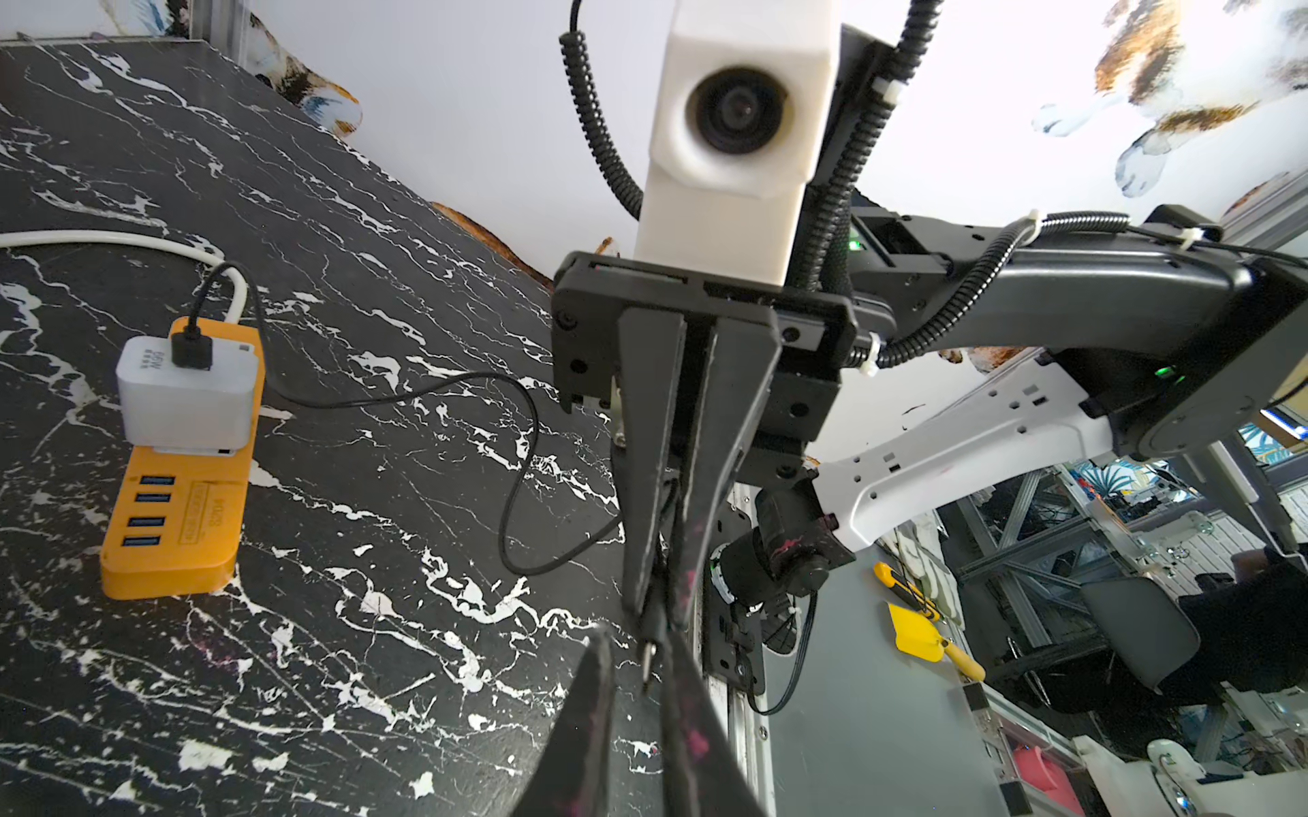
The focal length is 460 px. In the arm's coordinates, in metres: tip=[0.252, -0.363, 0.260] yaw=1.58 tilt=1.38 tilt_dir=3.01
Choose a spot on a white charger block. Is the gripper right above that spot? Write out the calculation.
White charger block: pixel (189, 396)
Spot straight below the gripper: (640, 657)
Error right in the image ≈ -0.158 m
Error up in the image ≈ 0.136 m
Image right, in the arm's axes = (cos(yaw), sin(yaw)) = (cos(1.58), sin(1.58)) = (-0.009, 1.000)
Image up, in the arm's axes = (-sin(yaw), cos(yaw)) = (-1.000, -0.009)
Move = error right * image right + error up * image up = -0.158 * (-0.009, 1.000) + 0.136 * (-1.000, -0.009) = (-0.135, -0.159) m
Goal = tip + move = (0.252, -0.363) + (-0.135, -0.159) = (0.117, -0.522) m
Distance to move = sqrt((-0.135)^2 + (-0.159)^2) = 0.209 m
Lined up (within 0.02 m)? 0.209 >= 0.02, so no
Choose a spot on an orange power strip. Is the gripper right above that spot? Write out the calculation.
Orange power strip: pixel (178, 522)
Spot straight below the gripper: (640, 657)
Error right in the image ≈ -0.137 m
Error up in the image ≈ 0.100 m
Image right, in the arm's axes = (cos(yaw), sin(yaw)) = (cos(1.58), sin(1.58)) = (-0.009, 1.000)
Image up, in the arm's axes = (-sin(yaw), cos(yaw)) = (-1.000, -0.009)
Move = error right * image right + error up * image up = -0.137 * (-0.009, 1.000) + 0.100 * (-1.000, -0.009) = (-0.099, -0.138) m
Goal = tip + move = (0.252, -0.363) + (-0.099, -0.138) = (0.153, -0.501) m
Distance to move = sqrt((-0.099)^2 + (-0.138)^2) = 0.170 m
Lined up (within 0.02 m)? 0.170 >= 0.02, so no
